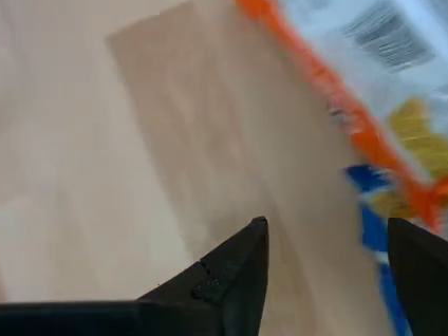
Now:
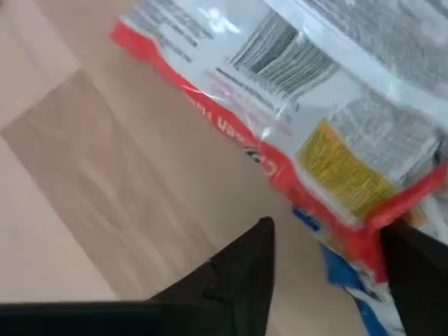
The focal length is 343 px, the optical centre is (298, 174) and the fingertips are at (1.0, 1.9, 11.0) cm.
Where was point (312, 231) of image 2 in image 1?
[361, 191]
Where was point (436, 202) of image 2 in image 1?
out of view
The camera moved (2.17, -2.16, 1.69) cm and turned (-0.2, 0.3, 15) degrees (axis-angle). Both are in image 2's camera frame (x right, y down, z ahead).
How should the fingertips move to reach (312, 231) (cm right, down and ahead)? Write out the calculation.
Match in image 1: (361, 191)
Lens distortion: small
Corrected for the turn = (361, 191) rotated by (0.2, -0.3, -15) degrees = (361, 173)
Shift in y = 173 - 231 = -58 px
Pixels from centre = 173 - 174 = -1 px
Depth = (focal length * move down - pixels from centre * move ahead) / shift = (343 * (-2.16) - (-1) * 1.69) / (-58) = (-740.88 - (-1.69)) / (-58) = -739.19 / (-58) = 12.7 cm
Right of the camera = (x - centre x) * depth / focal length = (312 - 298) * 12.7 / 343 = 0.5 cm
Down from the camera = (y - centre y) * depth / focal length = (231 - 174) * 12.7 / 343 = 2.1 cm
Offset = (right, down, depth) - fingertips = (0.5, 2.1, 12.7) - (1.0, 1.9, 11.0) = (-0.5, 0.2, 1.7) cm
Would closing now pinch that exact spot? no
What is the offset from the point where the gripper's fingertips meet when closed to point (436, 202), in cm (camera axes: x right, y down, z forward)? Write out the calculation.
Match in image 1: out of view, so can't triangulate
Depth ≈ 11.0 cm
Right of the camera = (x - centre x) * depth / focal length = (436 - 298) * 11.0 / 343 = 4.4 cm
Down from the camera = (y - centre y) * depth / focal length = (202 - 174) * 11.0 / 343 = 0.9 cm
Offset = (right, down, depth) - fingertips = (4.4, 0.9, 11.0) - (1.0, 1.9, 11.0) = (3.4, -1.0, 0.0) cm
Would closing now pinch that exact spot? maybe
